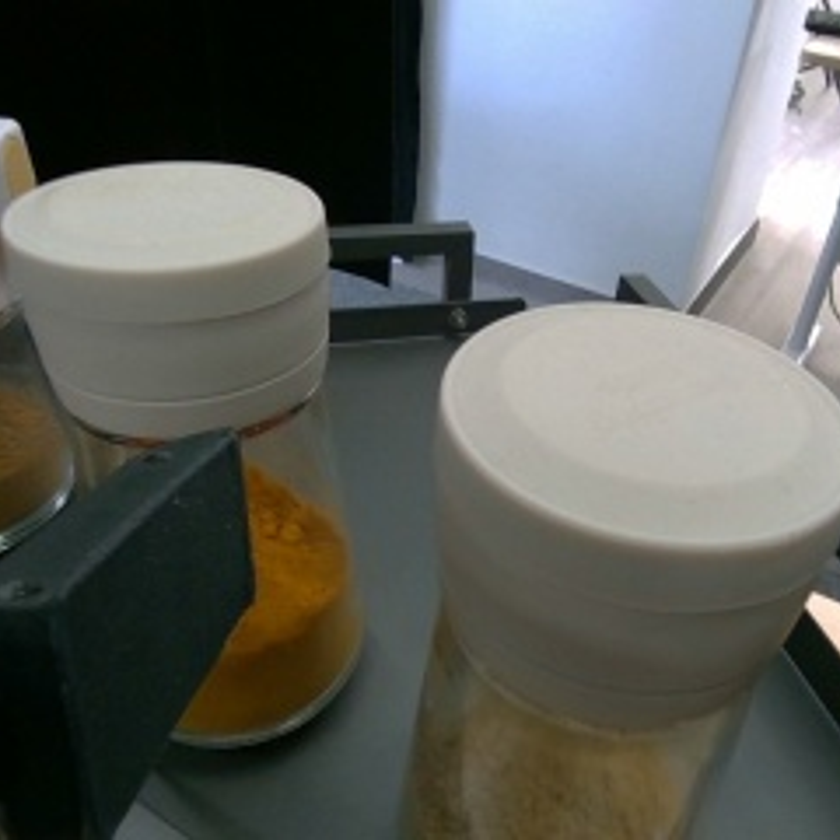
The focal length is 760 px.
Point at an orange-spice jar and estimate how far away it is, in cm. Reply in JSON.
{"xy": [166, 253], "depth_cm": 12.8}
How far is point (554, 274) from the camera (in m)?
1.858
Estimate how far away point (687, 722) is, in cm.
10.2
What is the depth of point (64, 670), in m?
0.060
